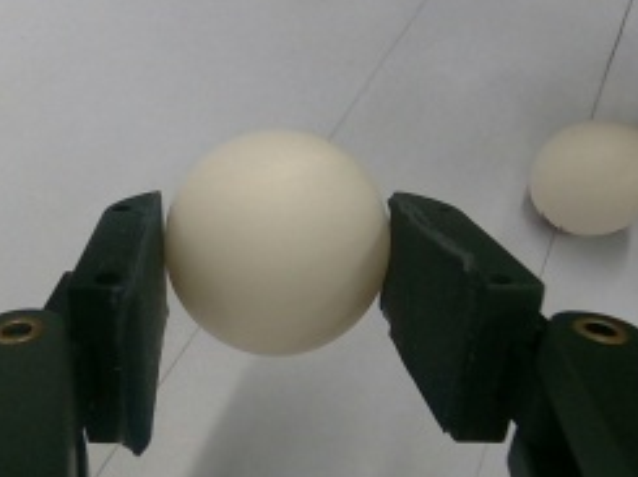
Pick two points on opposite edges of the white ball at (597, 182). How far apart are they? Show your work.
Actual size ~ 3.7 cm
Edges: (597, 123), (597, 233)
Apparent size = 233 - 123 = 110 px
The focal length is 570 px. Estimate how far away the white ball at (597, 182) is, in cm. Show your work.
Depth = focal length * actual size / apparent size = 570 * 3.7 / 110 = 19.2 cm
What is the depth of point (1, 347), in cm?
7.1
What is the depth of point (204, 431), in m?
0.158
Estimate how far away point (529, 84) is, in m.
0.260
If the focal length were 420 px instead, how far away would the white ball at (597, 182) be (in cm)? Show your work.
Depth = focal length * actual size / apparent size = 420 * 3.7 / 110 = 14.1 cm
